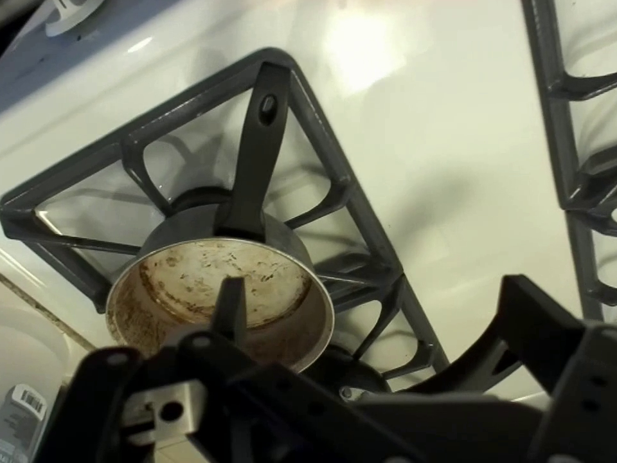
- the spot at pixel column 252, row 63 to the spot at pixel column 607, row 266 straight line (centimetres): 38.6
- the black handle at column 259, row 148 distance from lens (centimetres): 26.2
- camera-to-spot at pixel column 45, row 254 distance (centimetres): 38.5
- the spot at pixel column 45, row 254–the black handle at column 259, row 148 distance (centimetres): 23.9
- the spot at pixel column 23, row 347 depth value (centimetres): 39.4
